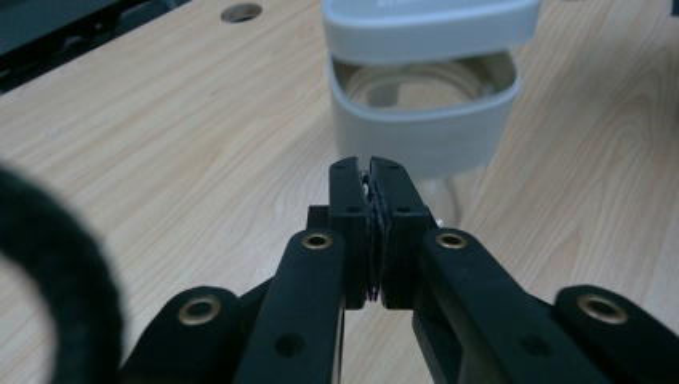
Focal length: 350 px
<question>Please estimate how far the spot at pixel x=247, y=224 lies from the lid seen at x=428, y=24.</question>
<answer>158 mm</answer>
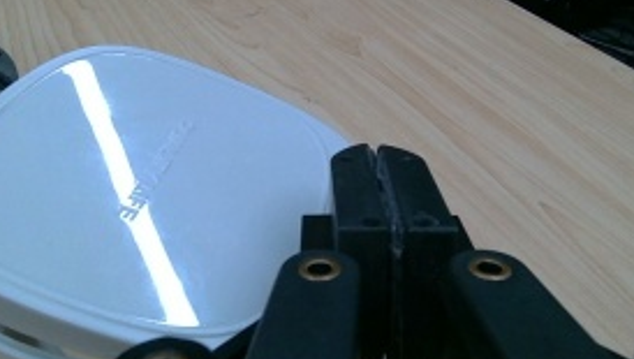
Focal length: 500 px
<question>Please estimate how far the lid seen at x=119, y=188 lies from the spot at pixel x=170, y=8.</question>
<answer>355 mm</answer>
